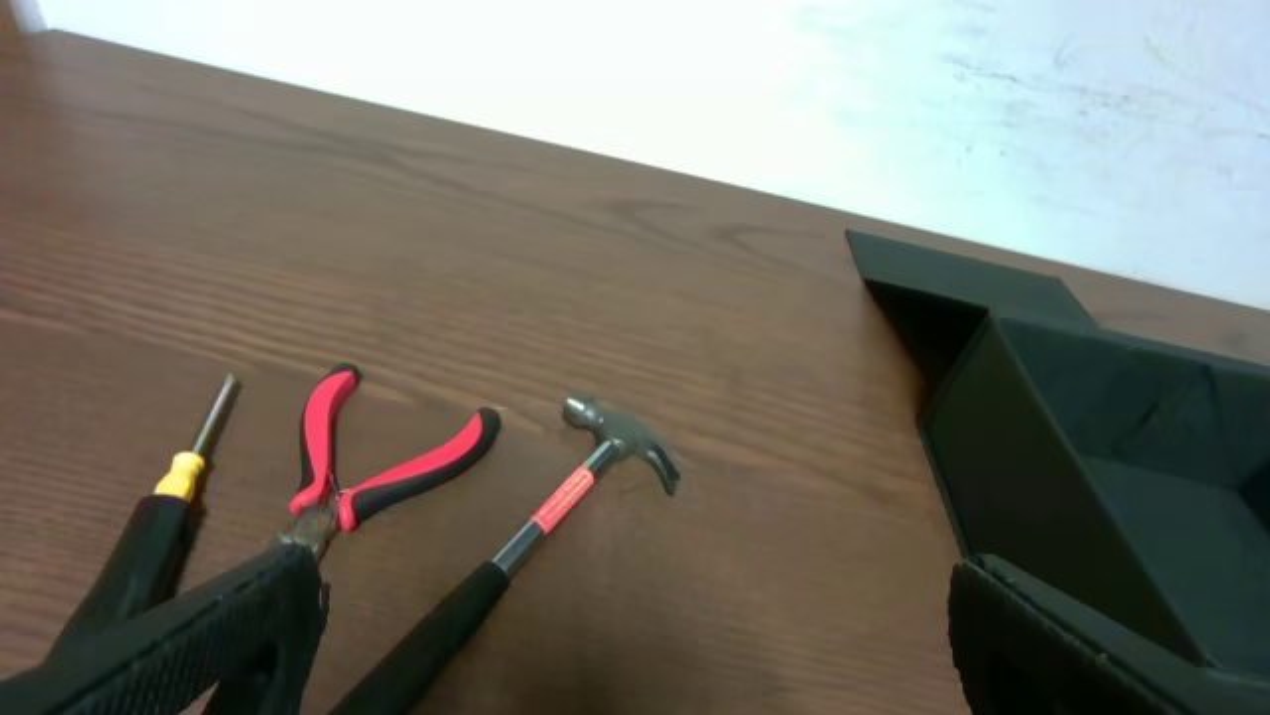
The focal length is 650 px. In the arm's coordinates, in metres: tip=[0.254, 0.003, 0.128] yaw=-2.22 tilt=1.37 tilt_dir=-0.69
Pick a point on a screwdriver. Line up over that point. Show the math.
Screwdriver: at (133, 584)
Spot straight below the gripper: below the image
Gap right in the image ≈ -0.135 m
Gap up in the image ≈ 0.057 m
Image right, in the arm's axes = (cos(yaw), sin(yaw)) = (cos(-2.22), sin(-2.22)) = (-0.605, -0.797)
Image up, in the arm's axes = (-sin(yaw), cos(yaw)) = (0.797, -0.605)
Move = gap right × image right + gap up × image up = -0.135 × (-0.605, -0.797) + 0.057 × (0.797, -0.605) = (0.127, 0.073) m
Goal = tip + move = (0.254, 0.003) + (0.127, 0.073) = (0.381, 0.076) m
Length of the move = √(0.127² + 0.073²) = 0.146 m
Lined up already (within 0.02 m)? 0.146 ≥ 0.02, so no
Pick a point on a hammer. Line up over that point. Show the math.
Hammer: at (399, 678)
Spot straight below the gripper: below the image
Gap right in the image ≈ -0.050 m
Gap up in the image ≈ 0.044 m
Image right, in the arm's axes = (cos(yaw), sin(yaw)) = (cos(-2.22), sin(-2.22)) = (-0.605, -0.797)
Image up, in the arm's axes = (-sin(yaw), cos(yaw)) = (0.797, -0.605)
Move = gap right × image right + gap up × image up = -0.050 × (-0.605, -0.797) + 0.044 × (0.797, -0.605) = (0.065, 0.013) m
Goal = tip + move = (0.254, 0.003) + (0.065, 0.013) = (0.319, 0.016) m
Length of the move = √(0.065² + 0.013²) = 0.066 m
Lined up already (within 0.02 m)? 0.066 ≥ 0.02, so no
